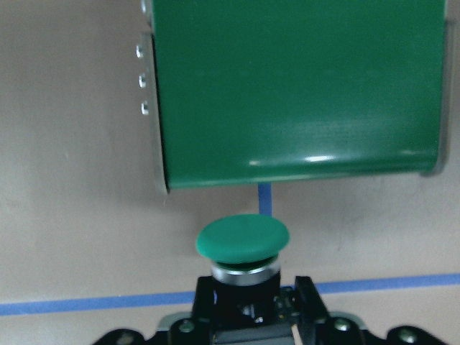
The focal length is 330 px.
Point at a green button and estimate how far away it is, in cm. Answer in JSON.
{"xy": [241, 238], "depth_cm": 15.1}
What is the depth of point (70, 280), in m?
0.254
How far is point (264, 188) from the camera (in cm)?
24.6
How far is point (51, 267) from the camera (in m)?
0.251
